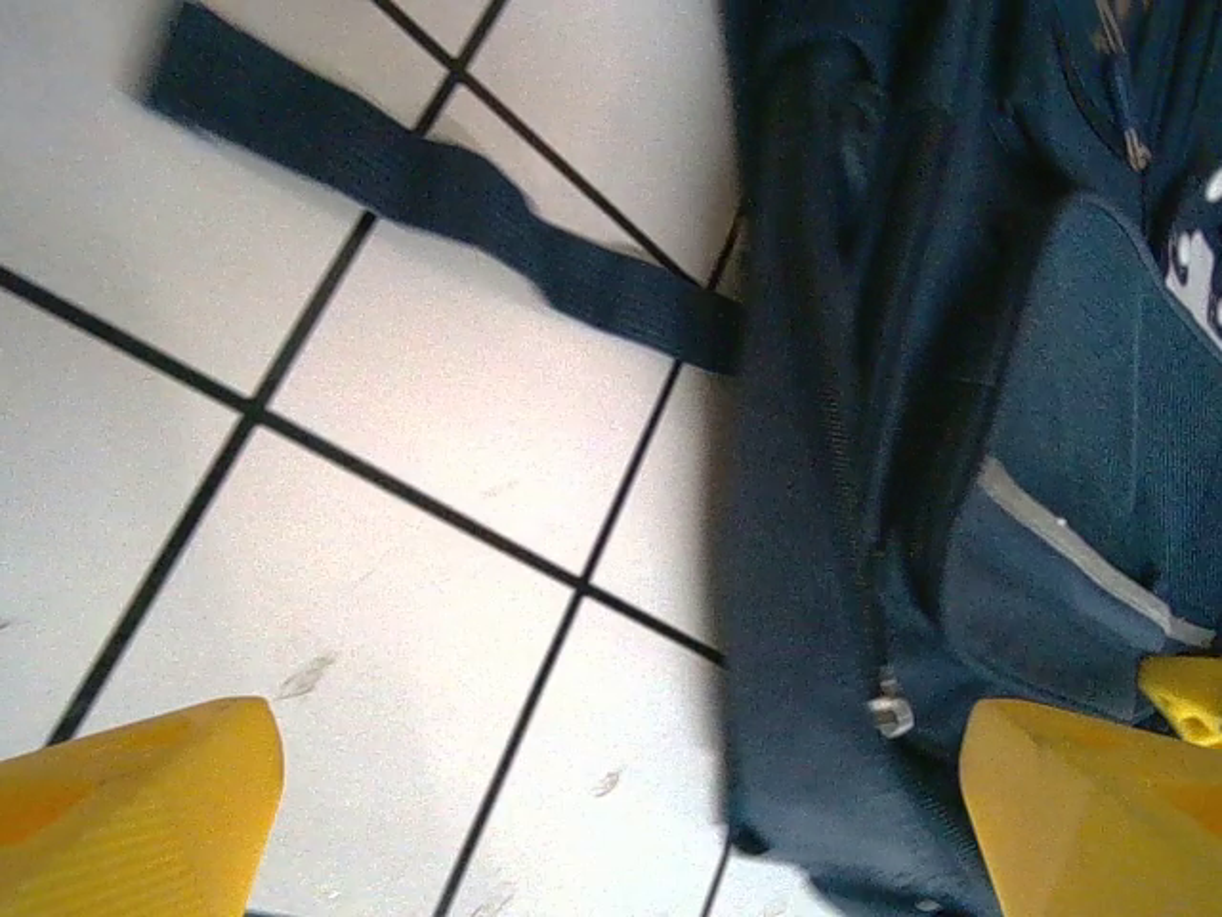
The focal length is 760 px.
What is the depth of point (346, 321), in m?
0.176
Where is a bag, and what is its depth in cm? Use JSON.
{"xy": [909, 411], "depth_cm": 22.7}
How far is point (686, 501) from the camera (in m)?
0.240
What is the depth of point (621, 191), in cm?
22.3
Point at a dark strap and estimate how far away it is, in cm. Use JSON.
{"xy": [222, 85], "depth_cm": 15.8}
